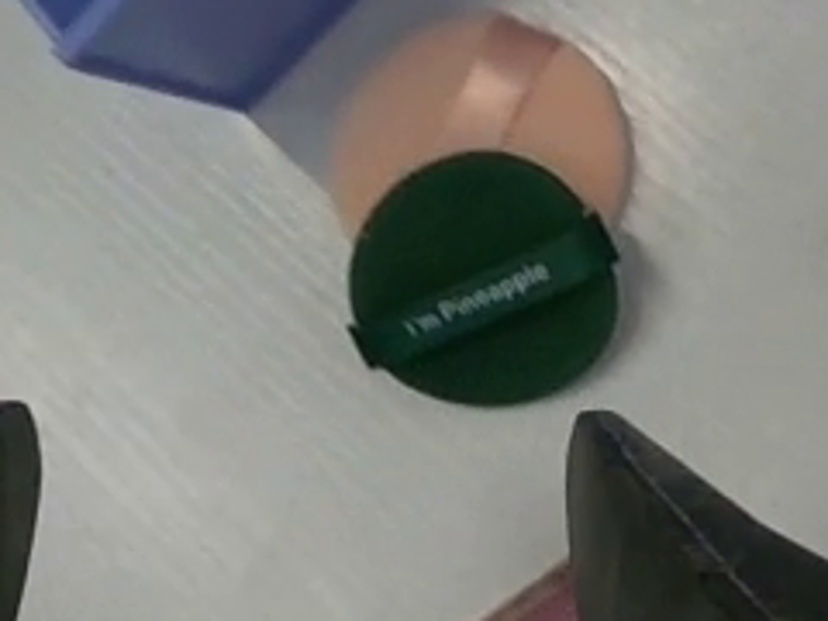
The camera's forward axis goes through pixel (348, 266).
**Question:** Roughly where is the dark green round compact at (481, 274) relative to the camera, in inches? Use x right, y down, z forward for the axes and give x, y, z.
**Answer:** 1.0, 0.1, 10.0

